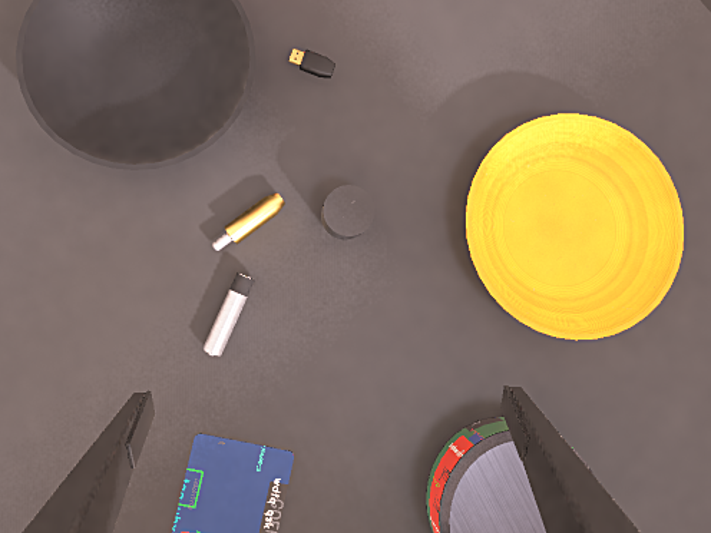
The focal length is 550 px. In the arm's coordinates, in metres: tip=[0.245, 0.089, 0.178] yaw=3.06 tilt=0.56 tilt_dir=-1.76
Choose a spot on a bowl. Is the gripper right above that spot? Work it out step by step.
Bowl: pixel (575, 227)
Going straight down, the gripper lands at: (309, 334)
Error right in the picture ≈ 0.155 m
Error up in the picture ≈ 0.059 m
Picture right, in the arm's axes = (cos(yaw), sin(yaw)) = (cos(3.06), sin(3.06)) = (-0.997, 0.082)
Picture up, in the arm's axes = (-sin(yaw), cos(yaw)) = (-0.082, -0.997)
Move = error right × picture right + error up × picture up = 0.155 × (-0.997, 0.082) + 0.059 × (-0.082, -0.997) = (-0.159, -0.046) m
Goal = tip + move = (0.245, 0.089) + (-0.159, -0.046) = (0.086, 0.043) m
Distance to move = √((-0.159)² + (-0.046)²) = 0.166 m
Lined up (within 0.02 m)? 0.166 ≥ 0.02, so no
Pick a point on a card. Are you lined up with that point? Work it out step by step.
Card: pixel (225, 527)
Going straight down, the gripper lands at: (309, 334)
Error right in the picture ≈ -0.044 m
Error up in the picture ≈ -0.099 m
Picture right, in the arm's axes = (cos(yaw), sin(yaw)) = (cos(3.06), sin(3.06)) = (-0.997, 0.082)
Picture up, in the arm's axes = (-sin(yaw), cos(yaw)) = (-0.082, -0.997)
Move = error right × picture right + error up × picture up = -0.044 × (-0.997, 0.082) + (-0.099) × (-0.082, -0.997) = (0.052, 0.095) m
Goal = tip + move = (0.245, 0.089) + (0.052, 0.095) = (0.297, 0.184) m
Distance to move = √(0.052² + 0.095²) = 0.108 m
Lined up (within 0.02 m)? 0.108 ≥ 0.02, so no
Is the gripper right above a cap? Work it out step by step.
Cap: pixel (347, 212)
Going straight down, the gripper lands at: (309, 334)
Error right in the picture ≈ 0.020 m
Error up in the picture ≈ 0.065 m
Picture right, in the arm's axes = (cos(yaw), sin(yaw)) = (cos(3.06), sin(3.06)) = (-0.997, 0.082)
Picture up, in the arm's axes = (-sin(yaw), cos(yaw)) = (-0.082, -0.997)
Move = error right × picture right + error up × picture up = 0.020 × (-0.997, 0.082) + 0.065 × (-0.082, -0.997) = (-0.025, -0.063) m
Goal = tip + move = (0.245, 0.089) + (-0.025, -0.063) = (0.220, 0.026) m
Distance to move = √((-0.025)² + (-0.063)²) = 0.068 m
Lined up (within 0.02 m)? 0.068 ≥ 0.02, so no
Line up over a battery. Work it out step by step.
Battery: pixel (228, 314)
Going straight down, the gripper lands at: (309, 334)
Error right in the picture ≈ -0.043 m
Error up in the picture ≈ 0.013 m
Picture right, in the arm's axes = (cos(yaw), sin(yaw)) = (cos(3.06), sin(3.06)) = (-0.997, 0.082)
Picture up, in the arm's axes = (-sin(yaw), cos(yaw)) = (-0.082, -0.997)
Move = error right × picture right + error up × picture up = -0.043 × (-0.997, 0.082) + 0.013 × (-0.082, -0.997) = (0.042, -0.016) m
Goal = tip + move = (0.245, 0.089) + (0.042, -0.016) = (0.287, 0.073) m
Distance to move = √(0.042² + (-0.016)²) = 0.045 m
Lined up before moving (within 0.02 m)? 0.045 ≥ 0.02, so no
